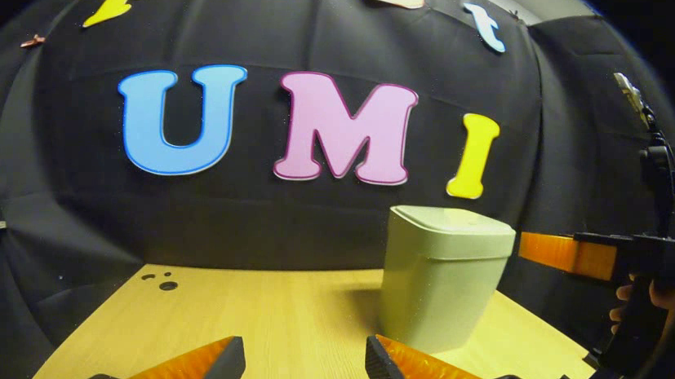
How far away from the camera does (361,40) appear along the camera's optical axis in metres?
0.593

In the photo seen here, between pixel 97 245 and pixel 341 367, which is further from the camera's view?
pixel 97 245

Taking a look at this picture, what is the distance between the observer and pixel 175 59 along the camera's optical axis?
0.491 m

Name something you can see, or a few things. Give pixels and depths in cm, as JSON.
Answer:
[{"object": "wooden counter", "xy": [285, 315], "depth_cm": 50.4}, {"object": "garbage bin", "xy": [443, 279], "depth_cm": 33.0}]

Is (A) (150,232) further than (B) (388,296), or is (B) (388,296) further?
(A) (150,232)

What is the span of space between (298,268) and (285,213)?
0.199 metres

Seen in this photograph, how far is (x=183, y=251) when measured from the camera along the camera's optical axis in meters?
0.625

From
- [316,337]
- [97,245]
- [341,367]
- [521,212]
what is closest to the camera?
[341,367]

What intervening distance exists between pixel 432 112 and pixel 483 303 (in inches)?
21.68

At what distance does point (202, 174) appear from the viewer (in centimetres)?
58.2

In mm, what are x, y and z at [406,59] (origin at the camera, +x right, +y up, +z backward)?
(198, 410, -621)

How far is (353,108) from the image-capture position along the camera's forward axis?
62.9cm

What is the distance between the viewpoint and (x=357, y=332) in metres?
0.466

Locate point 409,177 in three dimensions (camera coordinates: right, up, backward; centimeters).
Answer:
(19.6, 4.1, -69.4)

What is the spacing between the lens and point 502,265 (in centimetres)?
33.7

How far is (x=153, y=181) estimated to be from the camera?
0.549 metres

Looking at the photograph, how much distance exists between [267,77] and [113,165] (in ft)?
1.564

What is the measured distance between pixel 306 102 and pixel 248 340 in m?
0.612
